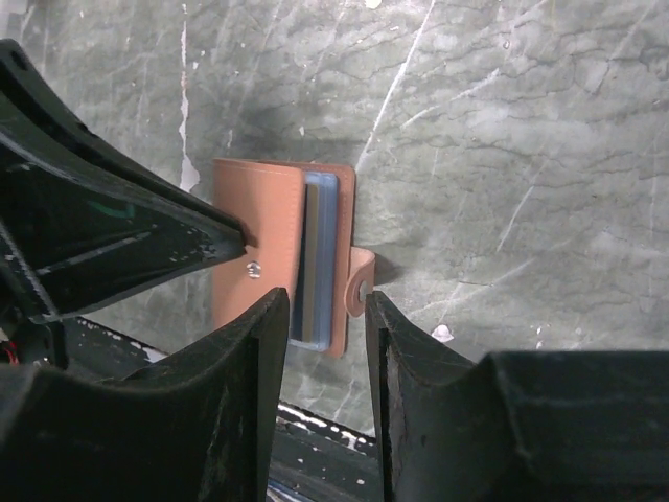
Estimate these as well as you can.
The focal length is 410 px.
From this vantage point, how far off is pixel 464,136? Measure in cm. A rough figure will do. around 18 centimeters
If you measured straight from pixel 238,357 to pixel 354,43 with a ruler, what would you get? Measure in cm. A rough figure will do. around 16 centimeters
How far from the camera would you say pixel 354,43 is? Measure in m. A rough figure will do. around 0.19 meters
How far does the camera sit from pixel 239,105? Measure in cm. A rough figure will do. around 23 centimeters
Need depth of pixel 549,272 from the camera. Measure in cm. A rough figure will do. around 17 centimeters
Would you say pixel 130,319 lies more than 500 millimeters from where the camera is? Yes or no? no
